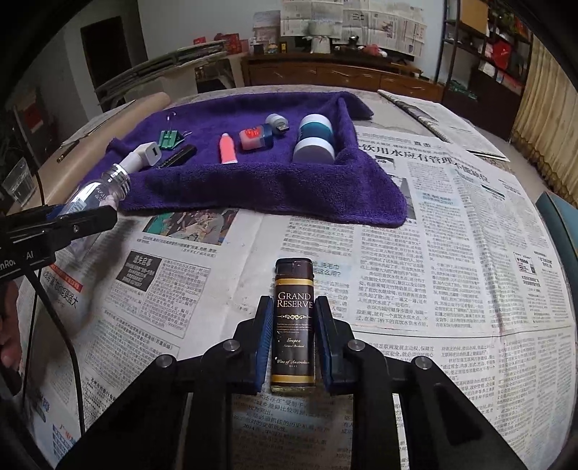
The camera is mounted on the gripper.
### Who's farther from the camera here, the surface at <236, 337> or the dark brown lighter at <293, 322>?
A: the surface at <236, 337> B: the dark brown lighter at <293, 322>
B

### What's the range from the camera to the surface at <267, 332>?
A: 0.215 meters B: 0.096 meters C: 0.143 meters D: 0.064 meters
B

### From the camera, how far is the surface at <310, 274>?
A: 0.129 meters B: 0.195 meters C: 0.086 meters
A

